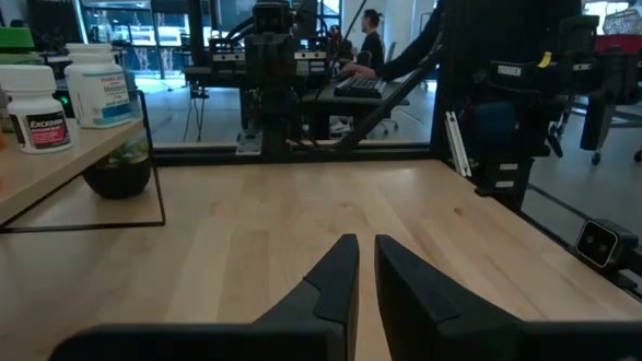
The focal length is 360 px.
[request] Distance of the point at 37,282 from the lens?
A. 17.6 cm
B. 36.9 cm
C. 77.6 cm
[reply] B
[request] Which is closer: the point at 479,194, the point at 638,263?
A. the point at 638,263
B. the point at 479,194
[reply] A
[request] More than 20 cm between the camera and the point at 541,274?
A. No
B. Yes
[reply] B
[request] Report the depth value at the point at 387,211.
A. 53.6 cm
B. 85.1 cm
[reply] A
[request] The point at 409,286: more than 17 cm from the lens or not?
A. Yes
B. No
[reply] B
[request] Depth of the point at 346,312 from the viewer?
A. 6.2 cm
B. 13.4 cm
[reply] A
[request] Judging from the image, how far is the point at 387,211 from the point at 541,274?
A. 86.1 cm
B. 34.6 cm
C. 54.6 cm
D. 21.9 cm
[reply] D
